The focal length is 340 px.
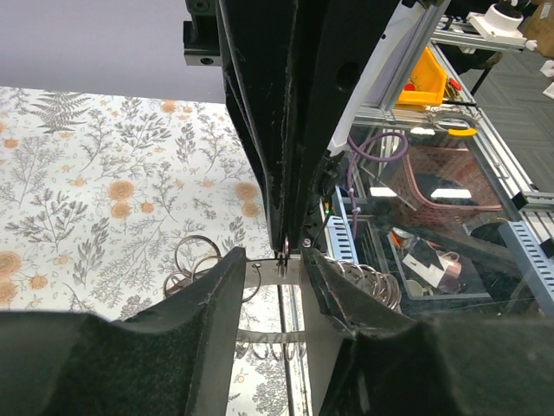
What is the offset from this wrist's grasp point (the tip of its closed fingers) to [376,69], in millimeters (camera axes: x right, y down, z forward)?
(118, -187, 246)

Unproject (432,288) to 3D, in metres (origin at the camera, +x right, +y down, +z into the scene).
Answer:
(0.247, 0.122, 0.540)

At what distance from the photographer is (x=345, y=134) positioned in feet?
1.47

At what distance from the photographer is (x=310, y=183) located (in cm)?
13.1

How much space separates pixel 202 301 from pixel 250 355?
379mm

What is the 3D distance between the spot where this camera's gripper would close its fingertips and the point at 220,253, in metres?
0.37

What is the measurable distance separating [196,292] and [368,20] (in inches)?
3.45

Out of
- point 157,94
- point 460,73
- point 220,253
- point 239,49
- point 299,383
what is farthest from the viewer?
point 460,73

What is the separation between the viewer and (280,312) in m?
0.47

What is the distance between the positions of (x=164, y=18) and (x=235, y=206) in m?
0.38

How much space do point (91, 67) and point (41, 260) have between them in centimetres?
42.2

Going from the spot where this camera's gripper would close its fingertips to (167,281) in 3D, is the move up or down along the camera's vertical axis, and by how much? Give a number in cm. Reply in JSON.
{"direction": "down", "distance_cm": 7.6}

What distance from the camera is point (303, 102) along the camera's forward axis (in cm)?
11.1

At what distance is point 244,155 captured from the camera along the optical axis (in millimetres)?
637

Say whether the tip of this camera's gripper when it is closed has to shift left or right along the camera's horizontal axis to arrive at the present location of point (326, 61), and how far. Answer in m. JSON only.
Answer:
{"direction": "right", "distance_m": 0.018}

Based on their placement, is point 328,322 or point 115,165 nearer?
point 328,322

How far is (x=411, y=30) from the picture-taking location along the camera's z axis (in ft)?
2.20

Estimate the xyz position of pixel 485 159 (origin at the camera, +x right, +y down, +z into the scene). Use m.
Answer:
(0.477, -0.124, 0.772)

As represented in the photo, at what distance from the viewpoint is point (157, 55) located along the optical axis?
2.190ft

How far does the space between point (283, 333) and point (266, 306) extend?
4.9 centimetres

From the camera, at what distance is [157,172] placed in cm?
57.6

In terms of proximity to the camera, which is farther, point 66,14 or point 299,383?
point 66,14

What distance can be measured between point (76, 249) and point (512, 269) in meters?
0.72

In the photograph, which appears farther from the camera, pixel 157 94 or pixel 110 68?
pixel 157 94

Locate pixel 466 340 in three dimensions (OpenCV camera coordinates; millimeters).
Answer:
(18, 12, 32)

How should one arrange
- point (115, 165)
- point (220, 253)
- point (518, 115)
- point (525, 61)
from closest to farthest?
point (220, 253)
point (115, 165)
point (518, 115)
point (525, 61)

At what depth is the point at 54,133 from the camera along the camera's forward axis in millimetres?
587
